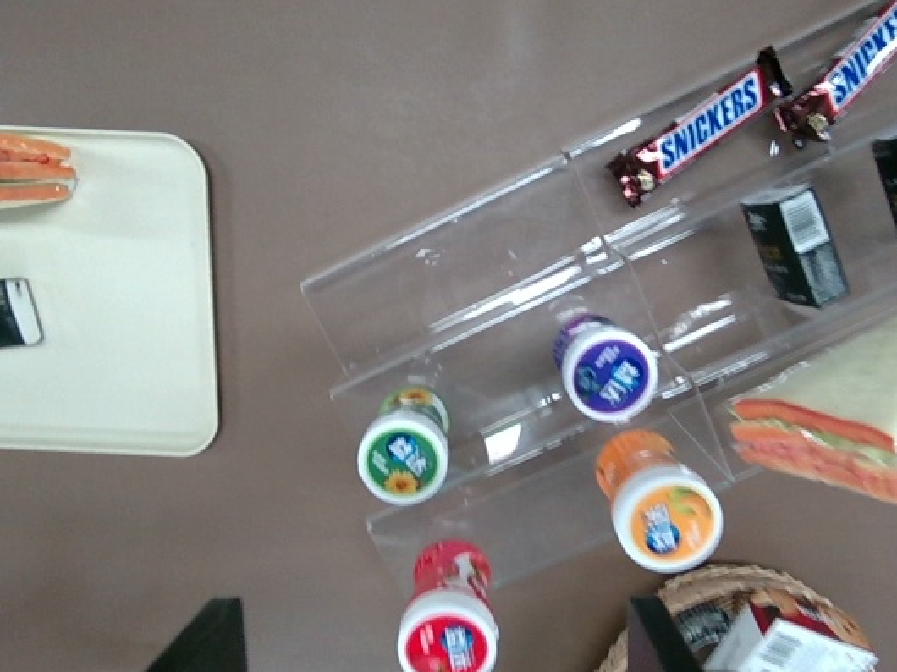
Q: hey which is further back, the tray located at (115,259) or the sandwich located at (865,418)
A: the tray
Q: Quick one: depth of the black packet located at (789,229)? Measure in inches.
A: 15.5 inches
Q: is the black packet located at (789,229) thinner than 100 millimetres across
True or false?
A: true
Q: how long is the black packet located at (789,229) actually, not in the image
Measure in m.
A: 0.077 metres
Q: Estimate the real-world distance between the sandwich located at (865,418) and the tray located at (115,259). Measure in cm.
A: 54.9 centimetres
